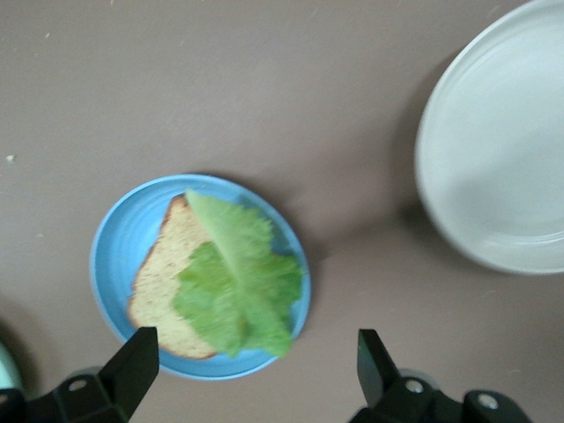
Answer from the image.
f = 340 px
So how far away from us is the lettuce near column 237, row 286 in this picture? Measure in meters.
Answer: 0.272 meters.
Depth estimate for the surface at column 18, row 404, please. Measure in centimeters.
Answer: 9.9 centimeters.
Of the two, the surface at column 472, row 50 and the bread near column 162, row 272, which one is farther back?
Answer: The bread near column 162, row 272.
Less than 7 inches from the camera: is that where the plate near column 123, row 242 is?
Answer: No.
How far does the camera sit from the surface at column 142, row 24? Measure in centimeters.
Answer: 27.3 centimeters.
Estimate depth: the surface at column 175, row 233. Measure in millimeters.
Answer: 295 millimeters.
